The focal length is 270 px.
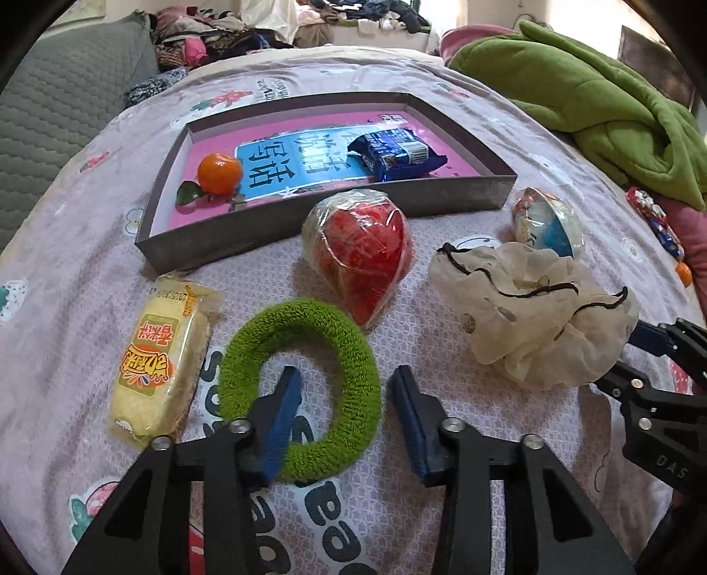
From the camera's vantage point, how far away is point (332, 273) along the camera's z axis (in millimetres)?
120

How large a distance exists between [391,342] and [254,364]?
65mm

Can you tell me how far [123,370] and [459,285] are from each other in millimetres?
161

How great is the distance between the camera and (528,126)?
34.5 centimetres

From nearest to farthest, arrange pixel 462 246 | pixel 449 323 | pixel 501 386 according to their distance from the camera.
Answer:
pixel 501 386 < pixel 449 323 < pixel 462 246

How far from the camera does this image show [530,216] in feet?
0.472

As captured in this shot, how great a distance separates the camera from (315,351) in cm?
12.9

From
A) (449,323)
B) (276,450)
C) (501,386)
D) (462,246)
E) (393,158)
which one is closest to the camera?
(276,450)

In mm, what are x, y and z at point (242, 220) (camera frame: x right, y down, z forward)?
(-64, -50, 151)

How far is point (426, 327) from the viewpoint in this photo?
133 millimetres

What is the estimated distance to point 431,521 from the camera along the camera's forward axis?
8.1 cm

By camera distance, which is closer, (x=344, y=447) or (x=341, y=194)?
(x=344, y=447)

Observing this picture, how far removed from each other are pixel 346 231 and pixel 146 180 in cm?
26.5

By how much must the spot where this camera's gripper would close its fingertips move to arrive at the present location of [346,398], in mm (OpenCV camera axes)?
(-1, 3, -27)

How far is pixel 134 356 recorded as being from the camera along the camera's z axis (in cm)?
10.1

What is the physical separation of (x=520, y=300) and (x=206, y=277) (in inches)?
6.74

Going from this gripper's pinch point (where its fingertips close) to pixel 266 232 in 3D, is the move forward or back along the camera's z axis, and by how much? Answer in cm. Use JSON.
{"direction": "forward", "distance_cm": 3.3}

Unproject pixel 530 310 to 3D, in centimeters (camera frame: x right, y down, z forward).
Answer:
(7.1, 0.3, 8.9)

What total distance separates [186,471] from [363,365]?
78mm

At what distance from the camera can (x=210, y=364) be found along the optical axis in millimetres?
126

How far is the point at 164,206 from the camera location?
0.178 meters

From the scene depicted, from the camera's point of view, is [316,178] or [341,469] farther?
[316,178]

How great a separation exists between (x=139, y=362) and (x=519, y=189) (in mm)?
334

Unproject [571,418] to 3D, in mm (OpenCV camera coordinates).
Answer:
(120, 62, 101)

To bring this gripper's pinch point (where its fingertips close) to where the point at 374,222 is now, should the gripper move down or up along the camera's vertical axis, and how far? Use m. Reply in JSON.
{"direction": "up", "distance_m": 0.069}

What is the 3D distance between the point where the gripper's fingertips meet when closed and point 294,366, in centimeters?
2.7

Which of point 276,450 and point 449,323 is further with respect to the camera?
point 449,323
